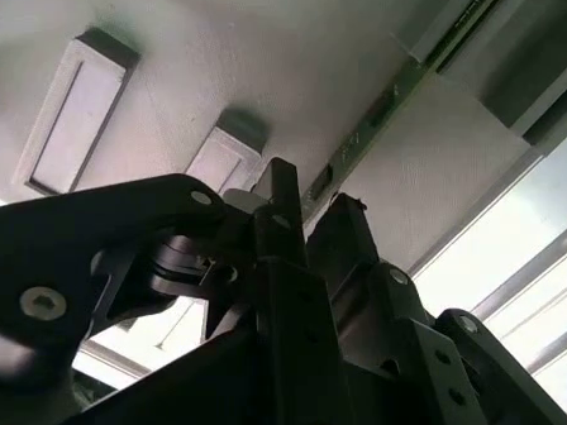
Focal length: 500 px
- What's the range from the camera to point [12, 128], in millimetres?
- Approximately 168 millimetres.
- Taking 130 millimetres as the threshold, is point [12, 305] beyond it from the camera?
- no
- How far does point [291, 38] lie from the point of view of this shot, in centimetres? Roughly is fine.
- I'd estimate 15 centimetres.
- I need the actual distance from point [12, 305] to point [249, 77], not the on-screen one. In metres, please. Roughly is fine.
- Close to 0.11 metres.
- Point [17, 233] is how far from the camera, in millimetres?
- 81 millimetres.
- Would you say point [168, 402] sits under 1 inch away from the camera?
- no
